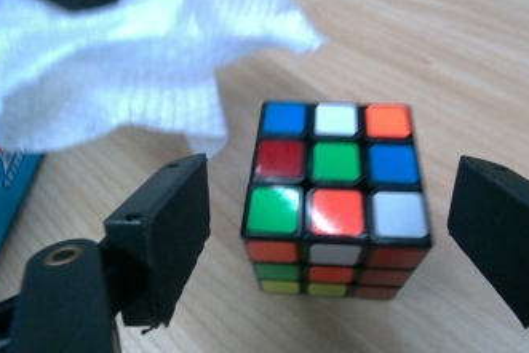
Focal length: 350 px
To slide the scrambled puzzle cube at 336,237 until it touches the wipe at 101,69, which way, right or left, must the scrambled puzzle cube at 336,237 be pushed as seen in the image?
Left.

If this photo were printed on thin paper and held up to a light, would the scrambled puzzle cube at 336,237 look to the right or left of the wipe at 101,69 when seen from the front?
Right.

